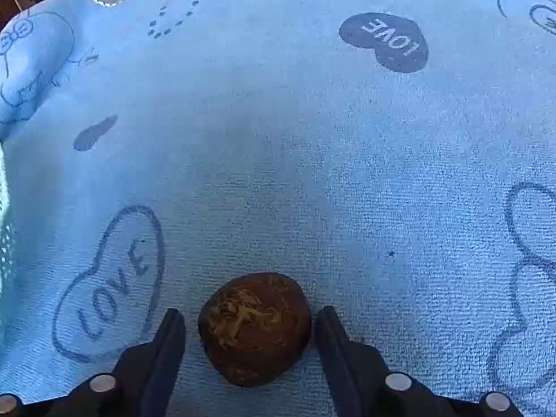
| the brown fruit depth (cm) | 11.0 |
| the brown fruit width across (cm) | 4.0 |
